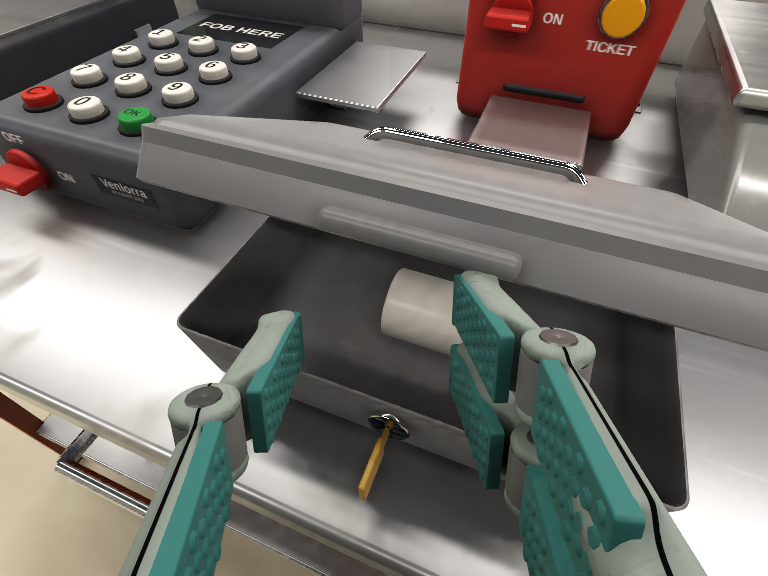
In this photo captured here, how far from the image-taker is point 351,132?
0.243m

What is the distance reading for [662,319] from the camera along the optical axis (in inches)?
4.94

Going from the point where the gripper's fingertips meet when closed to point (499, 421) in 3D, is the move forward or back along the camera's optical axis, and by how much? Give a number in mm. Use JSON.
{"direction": "back", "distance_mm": 18}

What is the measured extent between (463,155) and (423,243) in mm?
113

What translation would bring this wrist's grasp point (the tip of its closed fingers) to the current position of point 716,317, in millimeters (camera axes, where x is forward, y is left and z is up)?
(-8, -97, 13)

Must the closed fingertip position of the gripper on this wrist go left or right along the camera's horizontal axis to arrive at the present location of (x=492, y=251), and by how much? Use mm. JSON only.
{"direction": "right", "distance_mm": 36}

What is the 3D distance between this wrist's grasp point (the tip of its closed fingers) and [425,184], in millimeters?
60

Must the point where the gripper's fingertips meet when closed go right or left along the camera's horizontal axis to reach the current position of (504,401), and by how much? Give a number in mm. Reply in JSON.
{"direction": "right", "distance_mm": 30}

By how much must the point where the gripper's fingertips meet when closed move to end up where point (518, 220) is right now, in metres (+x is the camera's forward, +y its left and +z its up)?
(0.003, -0.044, 0.043)

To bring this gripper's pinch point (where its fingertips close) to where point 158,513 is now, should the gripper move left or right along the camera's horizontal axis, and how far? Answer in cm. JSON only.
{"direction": "left", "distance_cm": 3.3}

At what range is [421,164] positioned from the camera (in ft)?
0.505

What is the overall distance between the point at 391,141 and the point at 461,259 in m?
0.124

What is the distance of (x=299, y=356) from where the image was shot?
0.453 ft

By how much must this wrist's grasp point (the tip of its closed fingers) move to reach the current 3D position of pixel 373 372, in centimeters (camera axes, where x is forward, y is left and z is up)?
(13.1, 0.5, -3.0)

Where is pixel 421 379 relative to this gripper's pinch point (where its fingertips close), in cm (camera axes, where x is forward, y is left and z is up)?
(12.8, -2.5, -3.4)

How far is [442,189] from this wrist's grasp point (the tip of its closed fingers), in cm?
5.9

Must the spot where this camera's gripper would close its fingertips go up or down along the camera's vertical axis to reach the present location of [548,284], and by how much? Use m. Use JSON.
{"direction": "up", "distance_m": 0.023}

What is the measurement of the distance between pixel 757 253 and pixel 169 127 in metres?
0.202

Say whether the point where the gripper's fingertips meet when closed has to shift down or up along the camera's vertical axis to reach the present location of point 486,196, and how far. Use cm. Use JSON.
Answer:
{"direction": "up", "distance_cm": 5.1}

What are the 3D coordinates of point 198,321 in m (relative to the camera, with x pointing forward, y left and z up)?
(0.239, 0.105, -0.019)
